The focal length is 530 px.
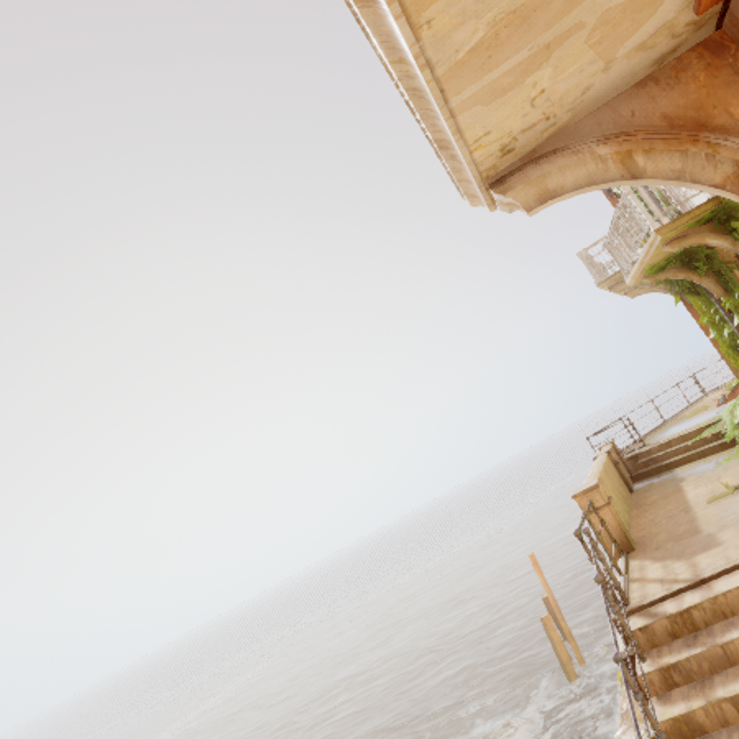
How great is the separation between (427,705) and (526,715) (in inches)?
441

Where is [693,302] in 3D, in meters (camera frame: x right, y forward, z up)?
(8.50, 12.72, 1.76)

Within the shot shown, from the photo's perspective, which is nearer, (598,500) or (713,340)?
(598,500)

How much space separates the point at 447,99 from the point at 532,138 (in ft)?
1.89

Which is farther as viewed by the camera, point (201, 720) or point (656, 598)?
point (201, 720)

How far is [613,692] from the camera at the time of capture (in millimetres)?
23435

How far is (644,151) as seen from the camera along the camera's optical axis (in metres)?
1.81

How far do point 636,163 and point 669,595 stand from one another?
20.9 feet

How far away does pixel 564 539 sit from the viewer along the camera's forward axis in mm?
58190

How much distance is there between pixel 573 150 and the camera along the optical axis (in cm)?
189

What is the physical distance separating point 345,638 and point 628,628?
76.3 meters

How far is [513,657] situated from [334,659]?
121 ft

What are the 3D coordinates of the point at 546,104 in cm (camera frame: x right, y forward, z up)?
(63, 172, 95)

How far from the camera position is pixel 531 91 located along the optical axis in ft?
5.30

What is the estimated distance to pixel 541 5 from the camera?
1.28 m

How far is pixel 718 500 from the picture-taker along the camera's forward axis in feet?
28.9

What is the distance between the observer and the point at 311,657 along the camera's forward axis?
75.2 metres

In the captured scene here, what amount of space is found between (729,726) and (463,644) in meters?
41.4

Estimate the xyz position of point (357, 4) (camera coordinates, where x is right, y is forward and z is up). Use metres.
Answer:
(-0.03, 1.19, 0.89)

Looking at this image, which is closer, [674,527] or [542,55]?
[542,55]

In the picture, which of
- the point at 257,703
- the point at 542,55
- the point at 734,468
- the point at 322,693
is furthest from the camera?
the point at 257,703

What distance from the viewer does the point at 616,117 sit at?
6.07 ft

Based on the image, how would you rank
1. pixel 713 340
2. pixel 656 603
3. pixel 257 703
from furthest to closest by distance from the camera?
pixel 257 703
pixel 713 340
pixel 656 603
